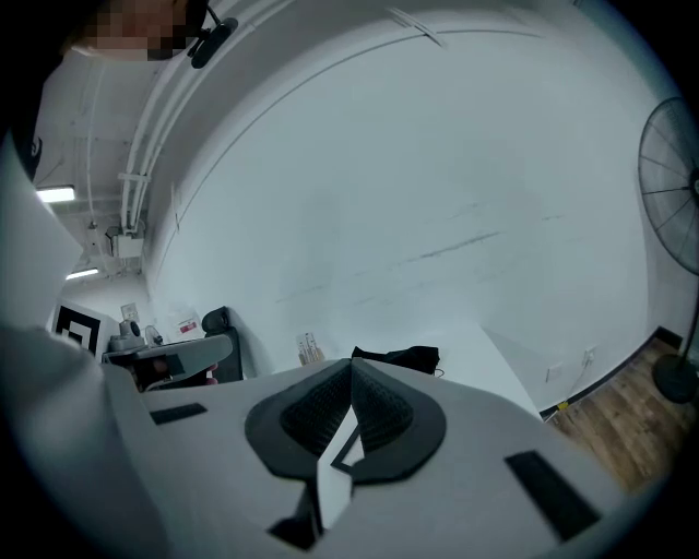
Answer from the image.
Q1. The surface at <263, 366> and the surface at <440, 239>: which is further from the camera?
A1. The surface at <263, 366>.

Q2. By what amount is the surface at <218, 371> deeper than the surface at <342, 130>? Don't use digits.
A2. Fourteen inches.

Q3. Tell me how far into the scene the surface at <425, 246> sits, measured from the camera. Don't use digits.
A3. Twenty-one inches.

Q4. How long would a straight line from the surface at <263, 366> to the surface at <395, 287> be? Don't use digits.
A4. Forty-one inches.

